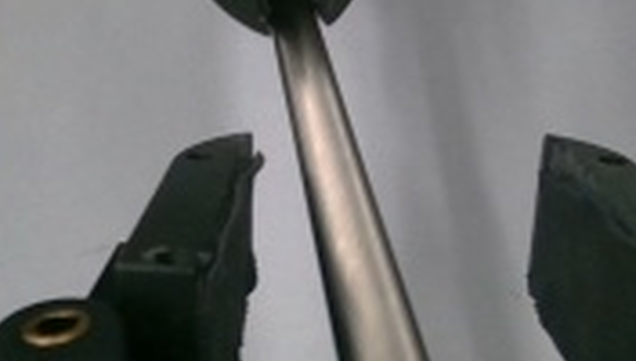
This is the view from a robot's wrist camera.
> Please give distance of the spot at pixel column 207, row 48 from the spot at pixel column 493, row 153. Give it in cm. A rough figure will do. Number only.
7
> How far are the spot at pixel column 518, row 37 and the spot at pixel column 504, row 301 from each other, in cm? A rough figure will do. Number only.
6
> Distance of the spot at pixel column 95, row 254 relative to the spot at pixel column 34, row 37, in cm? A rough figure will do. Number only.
6
